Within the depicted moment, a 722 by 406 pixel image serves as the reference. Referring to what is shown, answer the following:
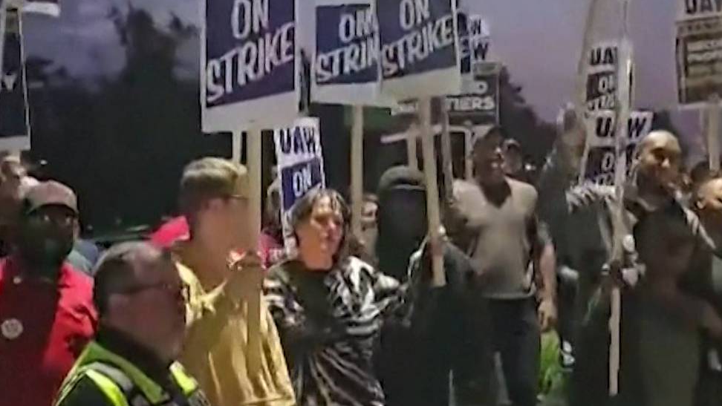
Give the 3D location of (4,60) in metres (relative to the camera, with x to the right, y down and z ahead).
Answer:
(-0.72, -0.29, 2.94)

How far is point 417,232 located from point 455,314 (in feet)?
0.87

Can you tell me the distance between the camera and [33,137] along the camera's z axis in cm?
423

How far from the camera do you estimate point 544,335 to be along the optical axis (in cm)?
464

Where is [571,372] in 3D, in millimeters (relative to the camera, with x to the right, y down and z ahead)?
(569, 457, 3882)

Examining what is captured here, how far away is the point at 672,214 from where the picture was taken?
3.27 meters

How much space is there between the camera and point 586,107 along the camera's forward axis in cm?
423

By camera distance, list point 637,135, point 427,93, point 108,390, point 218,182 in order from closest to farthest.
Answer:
1. point 108,390
2. point 218,182
3. point 427,93
4. point 637,135

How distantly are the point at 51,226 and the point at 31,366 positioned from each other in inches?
11.3

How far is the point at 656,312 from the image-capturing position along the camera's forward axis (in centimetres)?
323

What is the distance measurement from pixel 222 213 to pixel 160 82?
1.75m

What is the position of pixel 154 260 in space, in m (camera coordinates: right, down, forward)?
(-0.32, 0.09, 2.22)

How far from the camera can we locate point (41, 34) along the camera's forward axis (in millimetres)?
4448

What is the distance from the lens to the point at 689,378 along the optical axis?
317 cm

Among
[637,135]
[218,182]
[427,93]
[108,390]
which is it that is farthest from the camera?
[637,135]

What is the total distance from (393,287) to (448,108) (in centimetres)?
148

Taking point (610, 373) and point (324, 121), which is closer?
point (610, 373)

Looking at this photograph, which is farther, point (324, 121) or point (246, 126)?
point (324, 121)

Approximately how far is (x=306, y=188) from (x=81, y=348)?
3.32 ft

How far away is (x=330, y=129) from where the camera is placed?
183 inches

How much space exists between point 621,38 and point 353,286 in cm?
167

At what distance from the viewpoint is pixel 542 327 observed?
457 centimetres

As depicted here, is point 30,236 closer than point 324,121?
Yes
